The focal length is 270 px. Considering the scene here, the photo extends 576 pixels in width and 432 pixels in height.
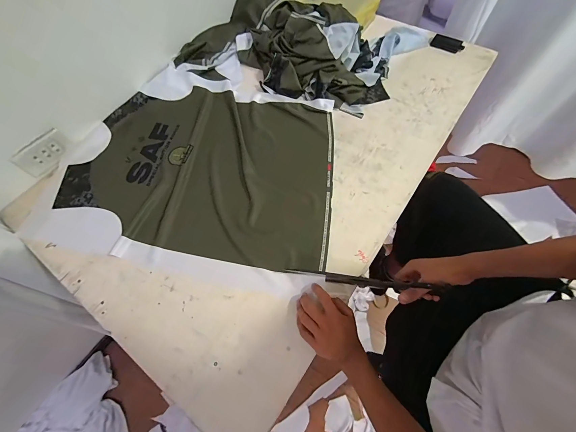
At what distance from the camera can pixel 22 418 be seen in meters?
1.113

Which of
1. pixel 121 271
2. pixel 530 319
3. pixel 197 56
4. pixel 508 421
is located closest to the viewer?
pixel 508 421

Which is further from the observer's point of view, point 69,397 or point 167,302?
point 69,397

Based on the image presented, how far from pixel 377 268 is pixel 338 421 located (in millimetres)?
703

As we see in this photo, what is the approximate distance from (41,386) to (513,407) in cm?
168.9

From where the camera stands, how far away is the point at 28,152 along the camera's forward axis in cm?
64.4

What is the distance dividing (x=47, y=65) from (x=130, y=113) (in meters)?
0.198

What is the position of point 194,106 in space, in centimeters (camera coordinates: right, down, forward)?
(-26.9, -31.6, 77.0)

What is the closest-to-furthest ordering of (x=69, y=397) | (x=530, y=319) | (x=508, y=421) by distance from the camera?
1. (x=508, y=421)
2. (x=530, y=319)
3. (x=69, y=397)

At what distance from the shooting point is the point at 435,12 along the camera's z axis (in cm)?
207.5

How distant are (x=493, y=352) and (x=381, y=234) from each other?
275 mm

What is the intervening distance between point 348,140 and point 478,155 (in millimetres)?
1348

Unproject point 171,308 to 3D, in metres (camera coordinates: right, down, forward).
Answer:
(-0.231, 0.184, 0.529)

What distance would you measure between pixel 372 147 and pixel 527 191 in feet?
4.666

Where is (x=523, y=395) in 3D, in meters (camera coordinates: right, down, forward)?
(0.241, 0.183, 0.272)

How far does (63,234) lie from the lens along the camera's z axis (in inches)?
24.07

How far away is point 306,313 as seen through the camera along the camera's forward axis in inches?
18.65

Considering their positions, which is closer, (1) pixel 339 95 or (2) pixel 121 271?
(2) pixel 121 271

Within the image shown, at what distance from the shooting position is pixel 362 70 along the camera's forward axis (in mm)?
768

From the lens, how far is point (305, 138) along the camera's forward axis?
0.692 m

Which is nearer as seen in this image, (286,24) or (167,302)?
(167,302)

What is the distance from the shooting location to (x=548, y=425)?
23.5 centimetres

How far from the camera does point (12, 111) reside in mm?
593
